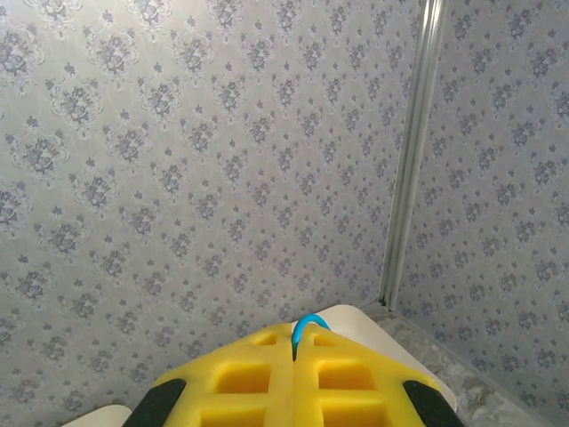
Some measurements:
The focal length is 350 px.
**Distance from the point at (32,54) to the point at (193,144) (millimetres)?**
241 millimetres

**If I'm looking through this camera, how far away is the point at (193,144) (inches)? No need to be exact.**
23 inches

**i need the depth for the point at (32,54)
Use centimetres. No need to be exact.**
44 centimetres

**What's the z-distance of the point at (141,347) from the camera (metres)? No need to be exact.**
0.68 metres

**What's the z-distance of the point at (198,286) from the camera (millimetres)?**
702 millimetres

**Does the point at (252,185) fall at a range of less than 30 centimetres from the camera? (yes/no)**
no

